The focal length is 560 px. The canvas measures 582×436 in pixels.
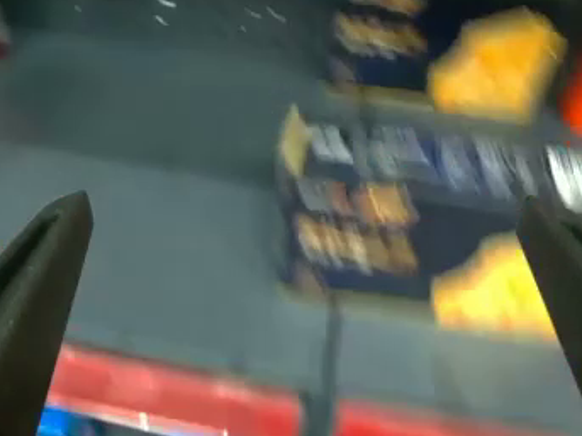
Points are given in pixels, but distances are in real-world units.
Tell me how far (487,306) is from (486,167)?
0.082 metres

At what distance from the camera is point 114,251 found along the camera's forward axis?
0.338 metres

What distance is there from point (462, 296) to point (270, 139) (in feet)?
0.591

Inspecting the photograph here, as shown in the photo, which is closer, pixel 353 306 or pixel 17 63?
pixel 353 306

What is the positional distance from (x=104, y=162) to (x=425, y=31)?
0.810ft

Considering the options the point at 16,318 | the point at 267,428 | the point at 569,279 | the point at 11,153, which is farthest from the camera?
the point at 11,153

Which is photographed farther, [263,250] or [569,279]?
[263,250]

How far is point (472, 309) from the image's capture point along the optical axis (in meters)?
0.301

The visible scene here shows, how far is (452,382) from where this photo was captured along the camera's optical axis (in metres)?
0.294

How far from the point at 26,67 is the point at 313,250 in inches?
12.31

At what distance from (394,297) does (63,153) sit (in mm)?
249

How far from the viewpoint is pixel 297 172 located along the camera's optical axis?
10.11 inches

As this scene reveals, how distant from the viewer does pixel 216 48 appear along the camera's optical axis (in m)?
0.465

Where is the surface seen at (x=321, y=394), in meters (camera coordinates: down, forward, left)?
(0.092, 0.288, -0.016)

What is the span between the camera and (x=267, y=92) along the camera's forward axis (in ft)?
1.424

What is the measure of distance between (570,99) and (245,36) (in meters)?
0.263

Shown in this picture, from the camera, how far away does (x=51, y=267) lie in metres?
0.097

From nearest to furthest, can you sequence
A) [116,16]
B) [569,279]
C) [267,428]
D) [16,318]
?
[16,318]
[569,279]
[267,428]
[116,16]

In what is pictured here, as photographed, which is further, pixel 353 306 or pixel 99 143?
pixel 99 143

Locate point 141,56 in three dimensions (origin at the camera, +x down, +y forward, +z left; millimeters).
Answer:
(-134, 458, 125)

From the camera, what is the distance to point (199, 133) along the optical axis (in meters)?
0.405

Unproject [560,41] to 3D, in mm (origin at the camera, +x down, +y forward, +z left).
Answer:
(-127, 408, -194)

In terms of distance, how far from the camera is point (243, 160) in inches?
15.33
